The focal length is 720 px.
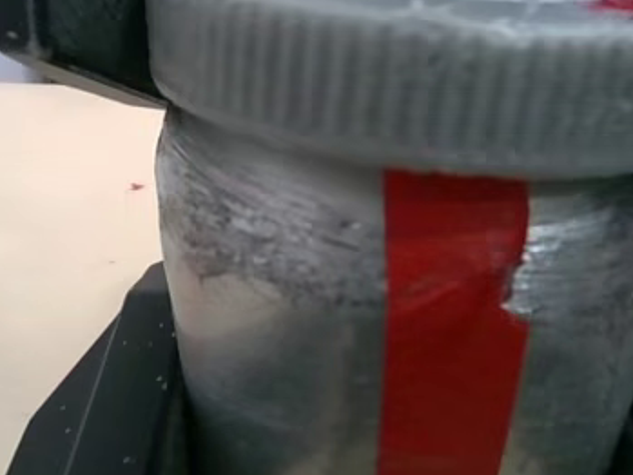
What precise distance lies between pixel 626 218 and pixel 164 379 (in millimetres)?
42

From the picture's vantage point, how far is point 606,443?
0.207ft

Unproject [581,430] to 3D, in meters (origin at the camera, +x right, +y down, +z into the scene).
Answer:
(0.022, 0.016, 0.060)

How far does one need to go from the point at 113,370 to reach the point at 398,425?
27 mm

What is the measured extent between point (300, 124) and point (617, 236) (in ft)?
0.086

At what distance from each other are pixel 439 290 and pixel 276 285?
0.041 feet

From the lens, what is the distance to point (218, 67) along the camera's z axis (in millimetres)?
53

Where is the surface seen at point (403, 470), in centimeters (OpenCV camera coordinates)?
(0.7, 1.9, 5.8)

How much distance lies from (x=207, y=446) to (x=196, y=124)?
0.030m

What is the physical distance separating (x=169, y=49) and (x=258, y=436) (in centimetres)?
3.3

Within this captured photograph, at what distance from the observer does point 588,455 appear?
0.203 ft

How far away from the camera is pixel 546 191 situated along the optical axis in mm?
54

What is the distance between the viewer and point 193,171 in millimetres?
58

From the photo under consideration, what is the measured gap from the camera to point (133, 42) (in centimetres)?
6.2

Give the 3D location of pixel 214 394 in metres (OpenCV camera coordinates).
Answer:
(-0.009, 0.014, 0.062)

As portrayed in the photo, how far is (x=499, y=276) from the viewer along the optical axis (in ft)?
0.176

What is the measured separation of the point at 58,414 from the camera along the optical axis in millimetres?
62

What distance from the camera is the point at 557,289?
0.180 feet
